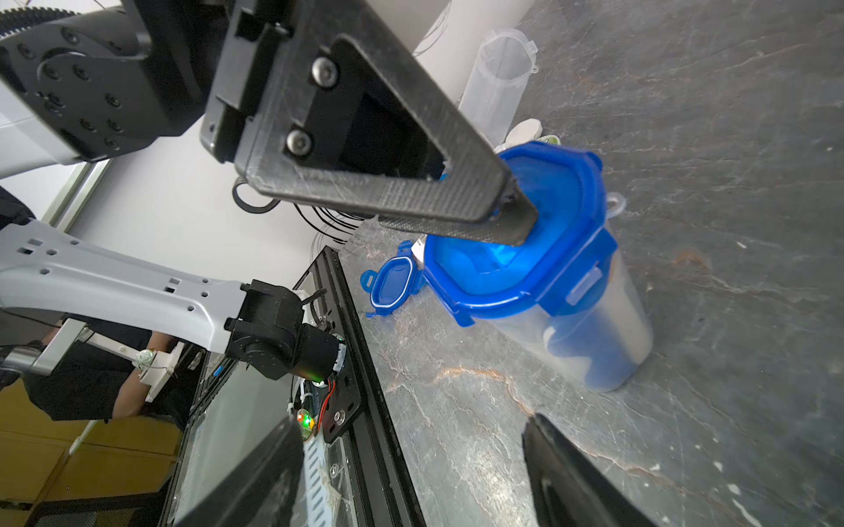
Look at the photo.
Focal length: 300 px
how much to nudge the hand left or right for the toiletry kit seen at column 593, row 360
10 centimeters right
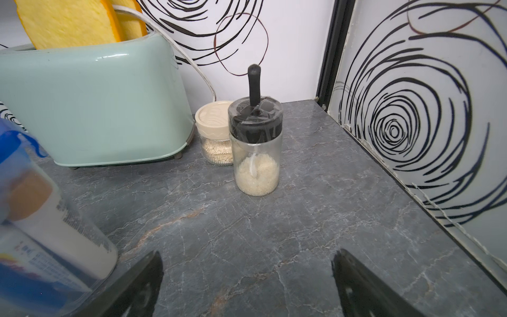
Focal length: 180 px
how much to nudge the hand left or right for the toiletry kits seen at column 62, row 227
14 centimeters left
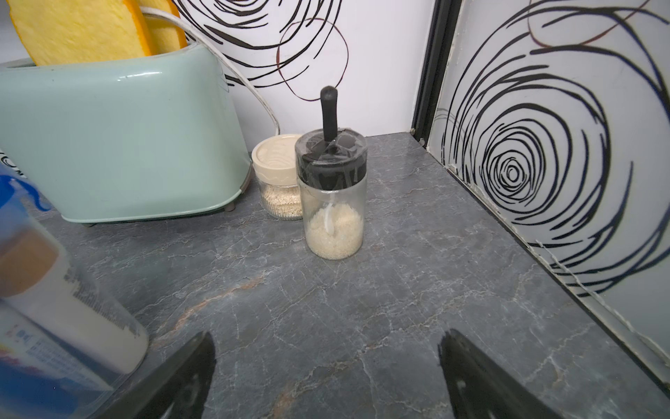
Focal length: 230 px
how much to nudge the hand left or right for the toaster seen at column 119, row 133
20 centimeters left
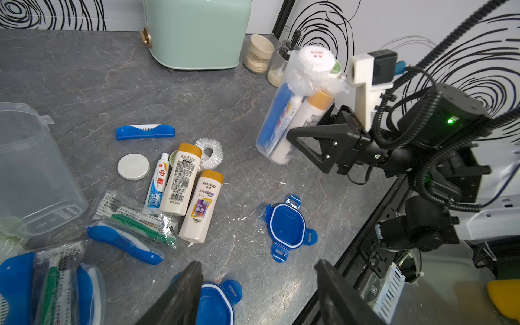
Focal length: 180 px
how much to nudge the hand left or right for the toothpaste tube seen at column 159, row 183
17 centimeters left
